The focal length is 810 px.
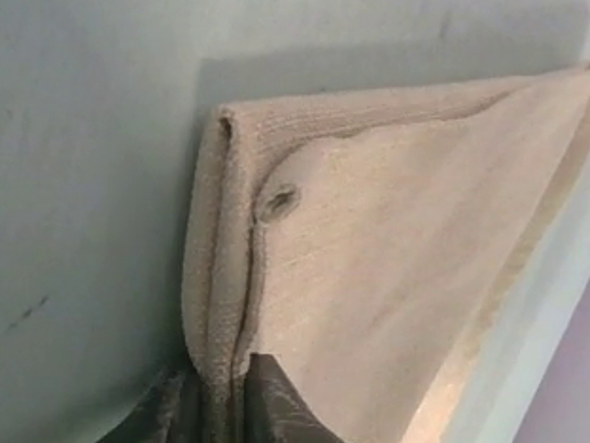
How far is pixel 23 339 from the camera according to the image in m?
0.107

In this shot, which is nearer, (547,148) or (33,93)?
(33,93)

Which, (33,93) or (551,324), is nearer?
(33,93)

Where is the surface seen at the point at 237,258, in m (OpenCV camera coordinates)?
(-0.010, 0.007, 0.141)

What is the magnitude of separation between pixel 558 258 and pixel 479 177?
0.952ft

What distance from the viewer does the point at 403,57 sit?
18.1cm

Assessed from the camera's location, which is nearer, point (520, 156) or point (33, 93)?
point (33, 93)

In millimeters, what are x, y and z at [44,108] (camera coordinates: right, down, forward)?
(-30, -13, 95)

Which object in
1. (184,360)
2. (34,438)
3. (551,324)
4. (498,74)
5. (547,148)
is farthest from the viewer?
(551,324)

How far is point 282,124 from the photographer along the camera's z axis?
0.465 feet

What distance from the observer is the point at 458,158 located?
21.8 centimetres

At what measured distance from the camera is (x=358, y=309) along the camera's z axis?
0.209 metres

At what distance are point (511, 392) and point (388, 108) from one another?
45.9cm

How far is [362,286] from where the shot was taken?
0.668 feet

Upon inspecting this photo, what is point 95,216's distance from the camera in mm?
111

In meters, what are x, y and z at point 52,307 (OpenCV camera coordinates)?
(-0.034, 0.012, 0.110)

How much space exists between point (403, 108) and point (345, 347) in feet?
0.213

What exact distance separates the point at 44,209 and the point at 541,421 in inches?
29.16

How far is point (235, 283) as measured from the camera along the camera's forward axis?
14.2cm

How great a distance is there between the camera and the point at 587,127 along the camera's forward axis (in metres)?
0.320

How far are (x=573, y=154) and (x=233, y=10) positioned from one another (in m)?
0.234

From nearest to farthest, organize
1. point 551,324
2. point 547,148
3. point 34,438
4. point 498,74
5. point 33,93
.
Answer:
point 33,93 → point 34,438 → point 498,74 → point 547,148 → point 551,324

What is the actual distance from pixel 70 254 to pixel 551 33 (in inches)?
8.34
